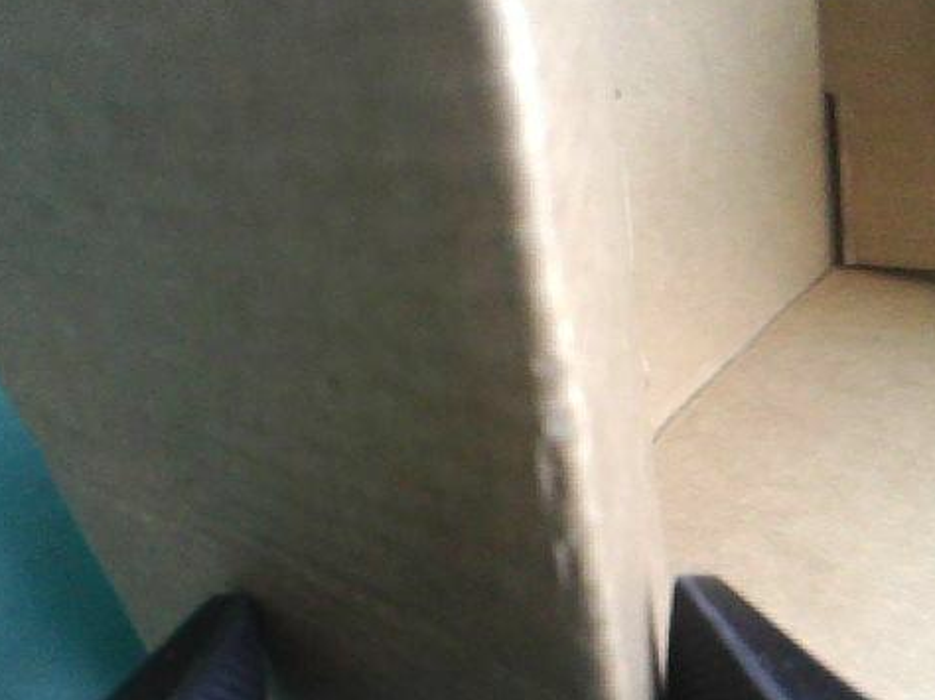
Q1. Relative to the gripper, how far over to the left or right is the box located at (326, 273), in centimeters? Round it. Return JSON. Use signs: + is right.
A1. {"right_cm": -1}

